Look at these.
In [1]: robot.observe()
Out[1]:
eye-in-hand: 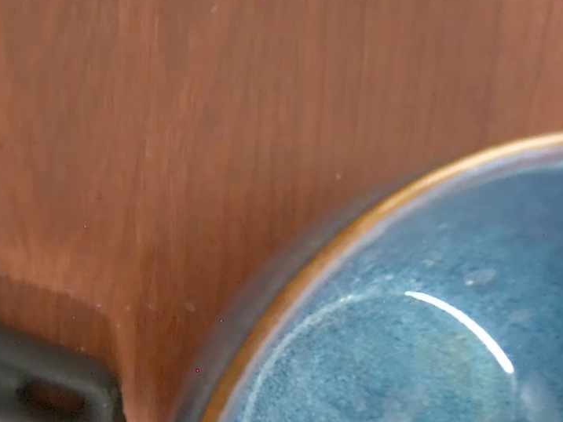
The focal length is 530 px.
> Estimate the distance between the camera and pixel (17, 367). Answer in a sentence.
Its depth is about 107 mm.
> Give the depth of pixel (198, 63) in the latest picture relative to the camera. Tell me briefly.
Around 138 mm.
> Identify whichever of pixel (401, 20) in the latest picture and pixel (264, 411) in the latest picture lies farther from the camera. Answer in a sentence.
Pixel (401, 20) in the latest picture is further.
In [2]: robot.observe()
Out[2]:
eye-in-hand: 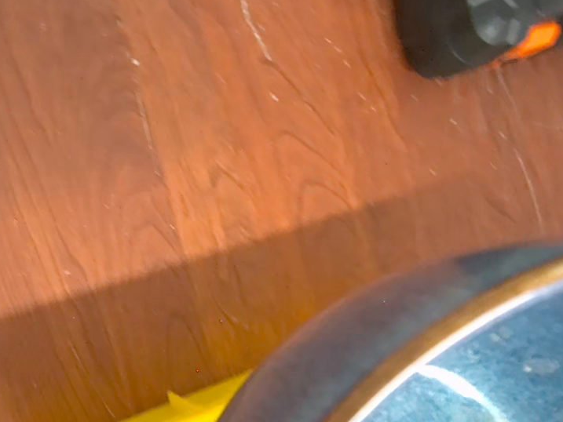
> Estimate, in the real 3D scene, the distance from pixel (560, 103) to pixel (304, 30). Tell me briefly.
280 mm
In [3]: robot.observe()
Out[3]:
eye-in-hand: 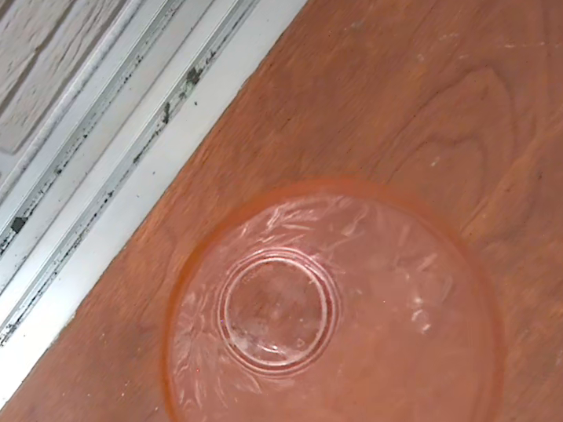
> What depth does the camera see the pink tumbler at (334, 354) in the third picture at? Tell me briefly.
270 mm from the camera.
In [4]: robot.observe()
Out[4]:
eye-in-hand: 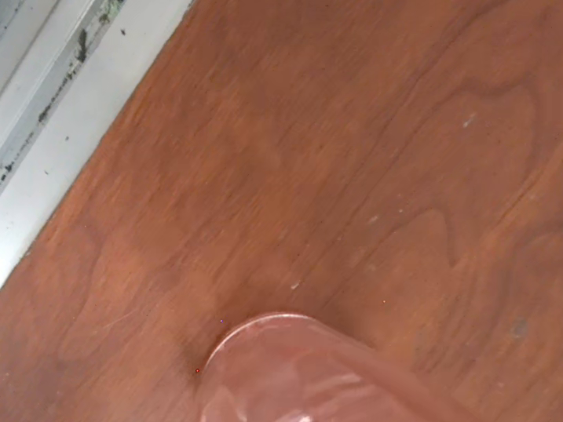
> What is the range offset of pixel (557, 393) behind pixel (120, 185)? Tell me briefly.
About 33 mm further away.
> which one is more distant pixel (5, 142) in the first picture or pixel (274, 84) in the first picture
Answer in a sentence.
The more distant is pixel (274, 84) in the first picture.
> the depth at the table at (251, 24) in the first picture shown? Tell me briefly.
Looks like 143 mm.
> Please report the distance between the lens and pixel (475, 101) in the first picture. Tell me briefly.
Looks like 168 mm.
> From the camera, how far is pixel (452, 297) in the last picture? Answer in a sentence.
Pixel (452, 297) in the last picture sits about 205 mm away.
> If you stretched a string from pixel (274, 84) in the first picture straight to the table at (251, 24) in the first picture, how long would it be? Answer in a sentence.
My estimate is 15 mm.
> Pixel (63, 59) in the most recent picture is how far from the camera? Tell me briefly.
Depth: 198 mm.
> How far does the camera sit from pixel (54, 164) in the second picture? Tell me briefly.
About 329 mm.
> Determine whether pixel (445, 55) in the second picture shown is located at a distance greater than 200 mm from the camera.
yes
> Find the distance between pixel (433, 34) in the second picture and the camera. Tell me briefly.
454 mm or so.
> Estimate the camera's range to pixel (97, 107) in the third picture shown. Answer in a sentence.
Pixel (97, 107) in the third picture shown sits about 300 mm away.
